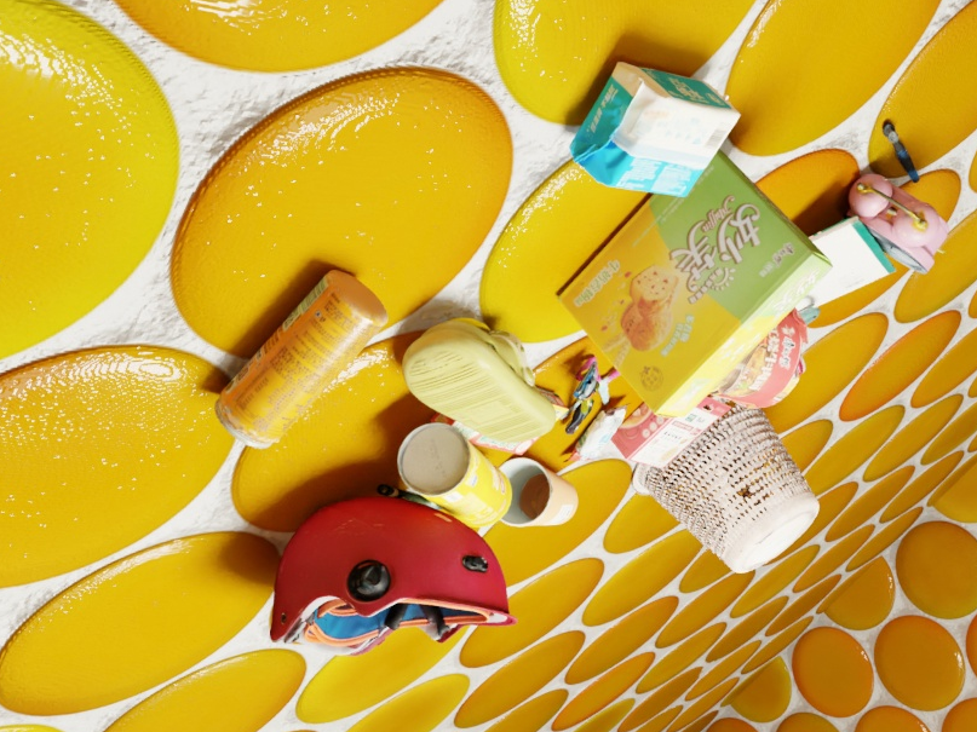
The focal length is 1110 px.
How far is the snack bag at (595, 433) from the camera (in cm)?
133.5
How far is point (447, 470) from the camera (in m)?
1.08
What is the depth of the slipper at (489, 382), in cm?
102.0
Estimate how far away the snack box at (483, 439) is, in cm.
115.0
